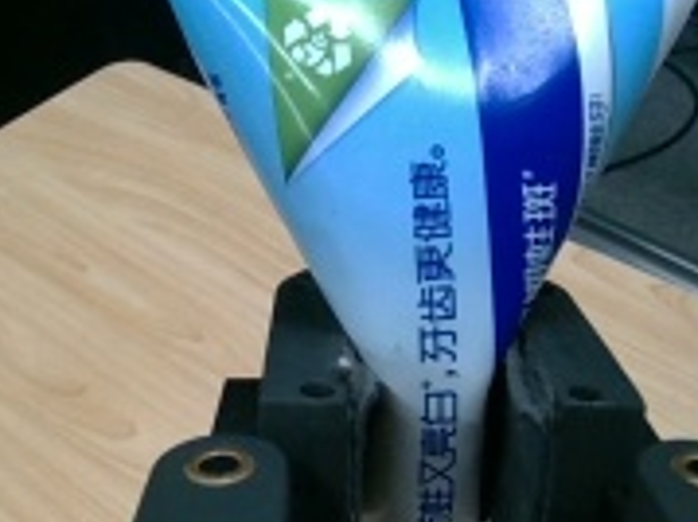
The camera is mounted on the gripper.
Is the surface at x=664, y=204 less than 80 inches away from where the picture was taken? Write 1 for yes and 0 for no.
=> 1
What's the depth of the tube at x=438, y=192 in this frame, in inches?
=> 3.2 inches.
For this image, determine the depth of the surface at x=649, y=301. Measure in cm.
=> 43.8 centimeters.
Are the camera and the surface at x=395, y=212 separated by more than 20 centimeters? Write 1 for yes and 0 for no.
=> 0
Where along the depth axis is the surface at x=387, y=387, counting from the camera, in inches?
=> 3.4 inches.
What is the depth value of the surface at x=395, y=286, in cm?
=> 8.3 centimeters.
